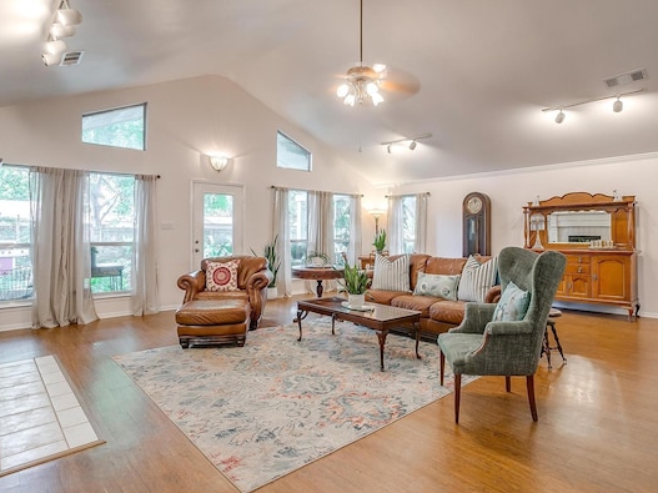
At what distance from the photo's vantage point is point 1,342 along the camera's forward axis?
4.34m

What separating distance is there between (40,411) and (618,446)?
3634 mm

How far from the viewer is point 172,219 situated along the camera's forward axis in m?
6.07

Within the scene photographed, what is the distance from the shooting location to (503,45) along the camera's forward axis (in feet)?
13.3

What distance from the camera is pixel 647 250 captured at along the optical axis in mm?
5392

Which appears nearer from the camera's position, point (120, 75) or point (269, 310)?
point (120, 75)

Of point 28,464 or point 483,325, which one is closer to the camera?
point 28,464

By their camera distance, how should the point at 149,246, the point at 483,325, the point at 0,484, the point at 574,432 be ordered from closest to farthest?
the point at 0,484 → the point at 574,432 → the point at 483,325 → the point at 149,246

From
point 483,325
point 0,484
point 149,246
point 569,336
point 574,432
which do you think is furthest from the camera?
point 149,246

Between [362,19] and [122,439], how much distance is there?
4.46m

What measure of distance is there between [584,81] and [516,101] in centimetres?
81

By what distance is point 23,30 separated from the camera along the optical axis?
108 inches

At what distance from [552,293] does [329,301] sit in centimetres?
248

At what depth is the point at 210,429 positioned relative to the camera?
2388mm

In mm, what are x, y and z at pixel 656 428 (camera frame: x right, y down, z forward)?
(2031, 1131, 2317)

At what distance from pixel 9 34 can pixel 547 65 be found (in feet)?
15.9

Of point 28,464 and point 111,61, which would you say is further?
point 111,61

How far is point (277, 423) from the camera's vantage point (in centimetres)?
245

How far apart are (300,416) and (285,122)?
5928 mm

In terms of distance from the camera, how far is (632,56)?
147 inches

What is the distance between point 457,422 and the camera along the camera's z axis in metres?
2.44

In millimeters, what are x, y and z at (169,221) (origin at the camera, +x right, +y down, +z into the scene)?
(-2454, -384, 6033)

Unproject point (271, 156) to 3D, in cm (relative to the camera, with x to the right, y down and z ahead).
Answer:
(-104, -165, 712)
